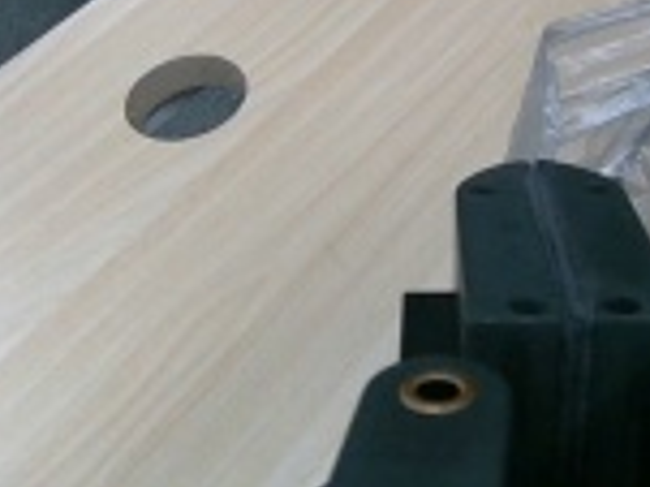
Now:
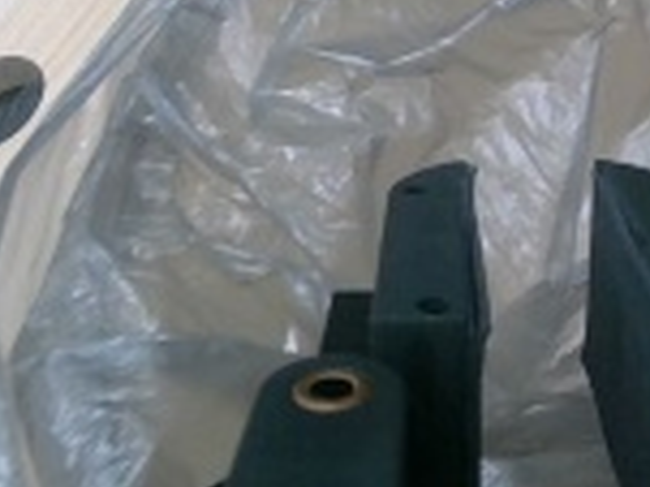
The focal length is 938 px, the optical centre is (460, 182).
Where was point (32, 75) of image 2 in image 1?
[233, 78]
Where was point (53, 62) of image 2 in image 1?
[261, 70]
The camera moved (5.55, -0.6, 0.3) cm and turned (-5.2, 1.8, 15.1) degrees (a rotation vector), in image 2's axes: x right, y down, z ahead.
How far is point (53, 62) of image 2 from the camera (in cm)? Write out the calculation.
In image 1: (261, 70)
Lens distortion: small
Corrected for the turn = (261, 70) rotated by (5.2, -1.8, -15.1) degrees = (193, 43)
Disparity in x = 193 − 53 = 140 px
Pixels from centre = 193 − 460 = -267 px
Depth = (focal length × move right − pixels from centre × move ahead) ÷ disparity = (938 × 5.55 − (-267) × 0.3) ÷ 140 = (5205.9 − (-80.1)) ÷ 140 = 5286 ÷ 140 = 37.8 cm
